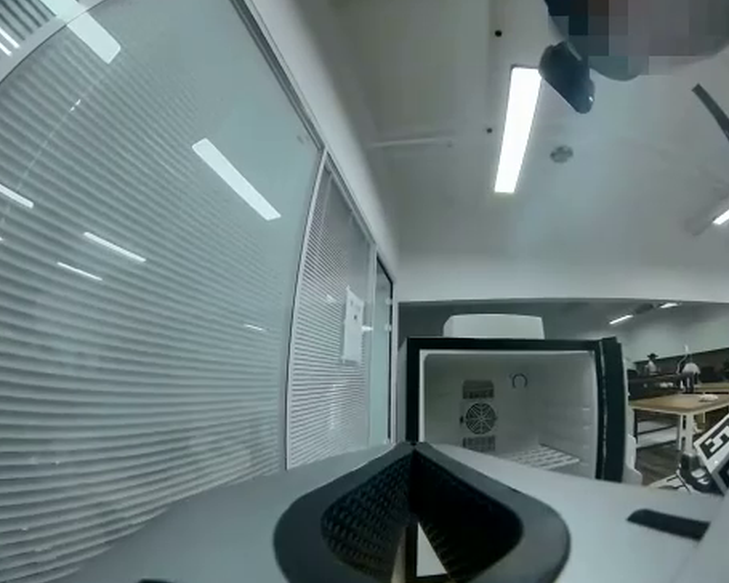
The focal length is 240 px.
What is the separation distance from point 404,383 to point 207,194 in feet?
2.446

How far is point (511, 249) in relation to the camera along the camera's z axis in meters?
2.910

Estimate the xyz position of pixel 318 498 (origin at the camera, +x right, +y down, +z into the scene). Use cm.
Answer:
(-1.6, 6.0, 5.6)

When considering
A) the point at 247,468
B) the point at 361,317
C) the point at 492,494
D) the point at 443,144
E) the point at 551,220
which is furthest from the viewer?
the point at 551,220

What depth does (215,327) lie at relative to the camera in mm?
667

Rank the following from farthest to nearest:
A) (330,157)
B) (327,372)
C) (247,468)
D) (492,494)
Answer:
(330,157) > (327,372) > (247,468) > (492,494)

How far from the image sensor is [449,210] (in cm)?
302.7

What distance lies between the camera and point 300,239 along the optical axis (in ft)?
3.709

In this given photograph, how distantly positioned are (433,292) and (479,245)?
940mm

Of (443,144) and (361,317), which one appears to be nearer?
(361,317)

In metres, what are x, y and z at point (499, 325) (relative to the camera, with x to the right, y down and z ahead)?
(0.270, 0.065, 0.435)

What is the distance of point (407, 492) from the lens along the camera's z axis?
0.270ft

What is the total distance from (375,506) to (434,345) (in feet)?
1.123

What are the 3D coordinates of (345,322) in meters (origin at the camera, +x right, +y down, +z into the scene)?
(-0.126, 0.199, 1.556)

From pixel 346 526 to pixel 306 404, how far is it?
3.626ft

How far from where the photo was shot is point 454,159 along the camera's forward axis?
2.361 meters

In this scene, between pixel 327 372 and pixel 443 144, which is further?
pixel 443 144

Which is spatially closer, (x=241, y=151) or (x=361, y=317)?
(x=241, y=151)

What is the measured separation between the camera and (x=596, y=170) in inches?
73.26

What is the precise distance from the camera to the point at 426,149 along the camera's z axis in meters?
2.328

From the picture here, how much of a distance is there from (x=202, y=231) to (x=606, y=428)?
1.098m

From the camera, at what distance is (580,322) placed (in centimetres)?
268.6

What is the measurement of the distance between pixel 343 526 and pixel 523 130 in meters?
2.198
